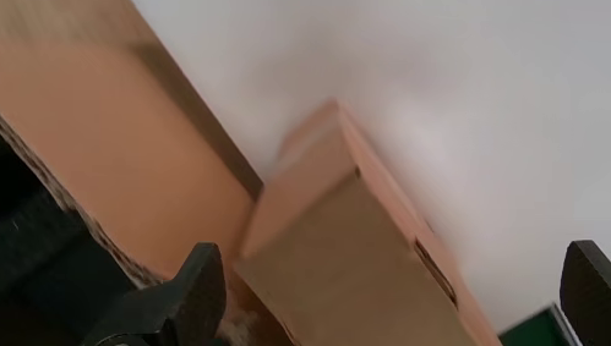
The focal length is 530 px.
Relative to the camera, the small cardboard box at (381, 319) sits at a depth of 17.8 centimetres.
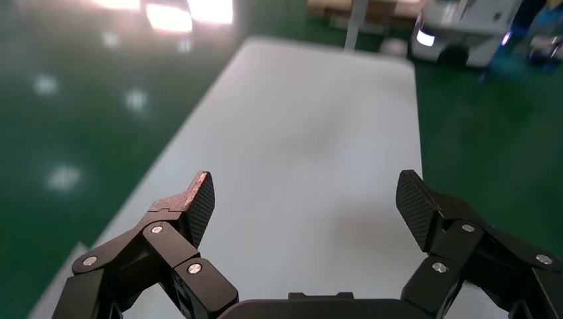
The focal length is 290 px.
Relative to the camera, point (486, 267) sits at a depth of 9.8 centimetres.
